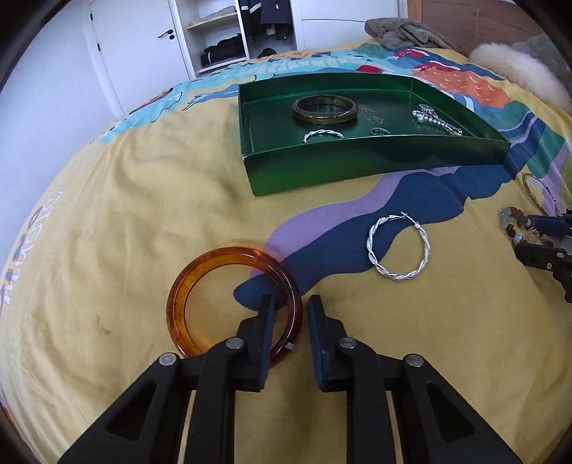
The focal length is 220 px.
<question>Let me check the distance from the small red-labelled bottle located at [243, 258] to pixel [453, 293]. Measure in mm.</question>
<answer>Not visible.</answer>
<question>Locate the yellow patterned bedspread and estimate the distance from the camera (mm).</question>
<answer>[125, 214], 165 mm</answer>
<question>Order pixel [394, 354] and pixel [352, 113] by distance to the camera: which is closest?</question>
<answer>Pixel [394, 354].</answer>
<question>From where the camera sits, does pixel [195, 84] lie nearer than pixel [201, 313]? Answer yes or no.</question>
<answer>No.</answer>
